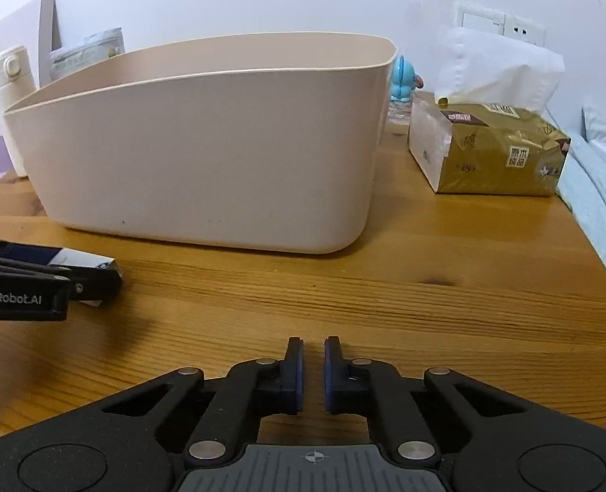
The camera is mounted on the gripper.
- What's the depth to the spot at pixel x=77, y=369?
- 16.0 cm
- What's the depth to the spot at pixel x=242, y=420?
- 6.7 cm
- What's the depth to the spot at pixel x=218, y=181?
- 18.4 cm
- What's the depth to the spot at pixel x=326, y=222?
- 19.8 cm
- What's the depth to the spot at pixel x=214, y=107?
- 15.3 cm
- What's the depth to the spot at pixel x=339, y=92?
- 14.5 cm
